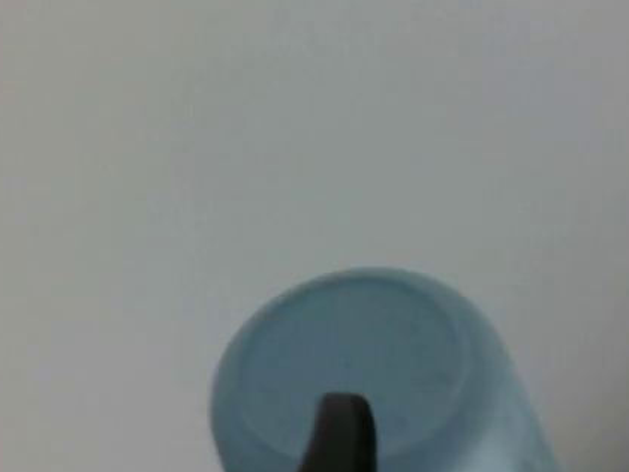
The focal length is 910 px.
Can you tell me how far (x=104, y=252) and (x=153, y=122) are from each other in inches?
1.87

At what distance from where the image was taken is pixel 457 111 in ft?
1.01

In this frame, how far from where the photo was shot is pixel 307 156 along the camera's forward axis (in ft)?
0.98

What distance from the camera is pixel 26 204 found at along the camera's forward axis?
0.905 feet

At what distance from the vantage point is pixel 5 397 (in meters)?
0.31

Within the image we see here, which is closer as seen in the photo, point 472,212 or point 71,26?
point 71,26

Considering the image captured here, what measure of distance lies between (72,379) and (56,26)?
0.13 meters

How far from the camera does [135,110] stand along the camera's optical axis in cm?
27.1

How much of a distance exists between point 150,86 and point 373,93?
2.83 inches

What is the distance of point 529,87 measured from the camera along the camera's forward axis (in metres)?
0.31

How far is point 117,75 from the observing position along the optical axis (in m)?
0.26

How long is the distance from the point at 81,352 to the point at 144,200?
62 mm

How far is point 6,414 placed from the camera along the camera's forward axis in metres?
0.32

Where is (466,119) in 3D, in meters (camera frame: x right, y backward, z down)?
(0.051, -0.310, -0.040)

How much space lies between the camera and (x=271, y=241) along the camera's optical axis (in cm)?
31.0

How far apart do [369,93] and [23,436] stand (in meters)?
0.17

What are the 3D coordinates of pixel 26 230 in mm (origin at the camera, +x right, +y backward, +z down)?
(-89, -280, -2)

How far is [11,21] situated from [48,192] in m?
0.05

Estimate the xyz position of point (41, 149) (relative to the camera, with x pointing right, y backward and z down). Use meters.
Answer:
(-0.081, -0.268, -0.026)

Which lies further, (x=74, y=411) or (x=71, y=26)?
(x=74, y=411)
